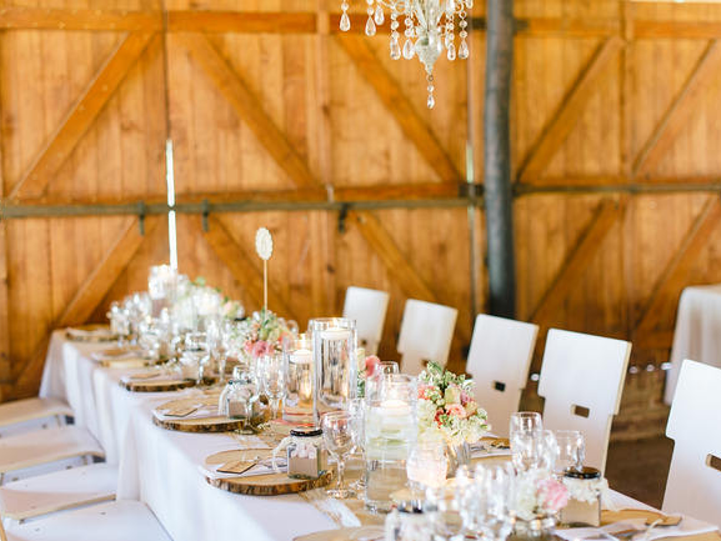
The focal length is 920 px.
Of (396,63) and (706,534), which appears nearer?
(706,534)

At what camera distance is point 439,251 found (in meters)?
6.87

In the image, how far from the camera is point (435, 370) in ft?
8.09

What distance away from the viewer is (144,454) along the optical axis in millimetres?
3330

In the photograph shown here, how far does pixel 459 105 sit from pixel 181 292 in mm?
2850

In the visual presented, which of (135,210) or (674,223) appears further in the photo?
(674,223)

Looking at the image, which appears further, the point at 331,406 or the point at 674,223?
the point at 674,223

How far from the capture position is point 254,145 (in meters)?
6.35

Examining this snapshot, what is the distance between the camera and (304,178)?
6.46 metres

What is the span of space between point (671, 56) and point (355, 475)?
5873 millimetres

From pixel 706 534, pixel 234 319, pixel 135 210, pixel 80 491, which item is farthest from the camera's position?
pixel 135 210

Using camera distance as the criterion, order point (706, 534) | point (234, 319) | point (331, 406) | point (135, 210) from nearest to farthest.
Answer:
point (706, 534) → point (331, 406) → point (234, 319) → point (135, 210)

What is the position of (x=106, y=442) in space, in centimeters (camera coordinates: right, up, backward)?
(-116, -79, -417)

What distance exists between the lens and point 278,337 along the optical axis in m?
3.78

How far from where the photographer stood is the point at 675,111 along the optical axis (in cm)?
733

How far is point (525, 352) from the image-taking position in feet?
12.8

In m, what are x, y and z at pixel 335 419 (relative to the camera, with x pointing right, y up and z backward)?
(-0.06, -0.38, -2.35)

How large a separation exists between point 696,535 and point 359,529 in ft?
2.45

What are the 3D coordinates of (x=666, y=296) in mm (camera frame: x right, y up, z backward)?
(2450, -210, -7394)

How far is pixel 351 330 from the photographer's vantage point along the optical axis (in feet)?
9.59

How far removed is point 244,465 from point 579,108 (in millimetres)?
5263

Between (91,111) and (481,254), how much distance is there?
2.97 metres

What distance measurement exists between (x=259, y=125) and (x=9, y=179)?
168cm
